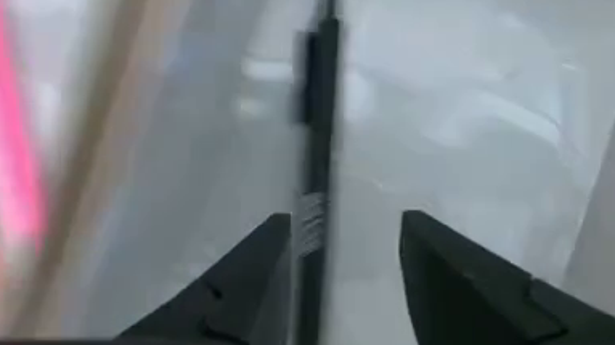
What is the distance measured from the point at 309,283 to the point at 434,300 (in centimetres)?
9.2

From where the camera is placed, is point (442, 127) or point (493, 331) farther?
point (442, 127)

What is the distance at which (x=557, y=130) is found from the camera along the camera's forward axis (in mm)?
178

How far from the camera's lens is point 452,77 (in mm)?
176

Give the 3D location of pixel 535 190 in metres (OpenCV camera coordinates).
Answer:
(0.077, 0.006, 0.178)

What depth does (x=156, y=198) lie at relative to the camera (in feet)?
0.574

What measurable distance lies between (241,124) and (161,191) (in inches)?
1.40

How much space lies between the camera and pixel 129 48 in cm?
17.2

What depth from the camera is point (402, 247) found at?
10.6 cm

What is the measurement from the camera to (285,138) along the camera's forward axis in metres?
0.175

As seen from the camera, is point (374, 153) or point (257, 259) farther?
point (374, 153)

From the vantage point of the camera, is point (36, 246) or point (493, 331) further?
point (36, 246)

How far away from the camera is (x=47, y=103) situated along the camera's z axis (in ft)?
0.561

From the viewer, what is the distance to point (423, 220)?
0.101 m

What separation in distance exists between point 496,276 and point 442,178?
0.104m

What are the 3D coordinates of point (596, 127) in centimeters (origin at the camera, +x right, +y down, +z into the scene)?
(9.8, -1.5, 17.7)

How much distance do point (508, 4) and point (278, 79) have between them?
8.3cm

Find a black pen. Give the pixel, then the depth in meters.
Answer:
(315, 158), 0.174 meters
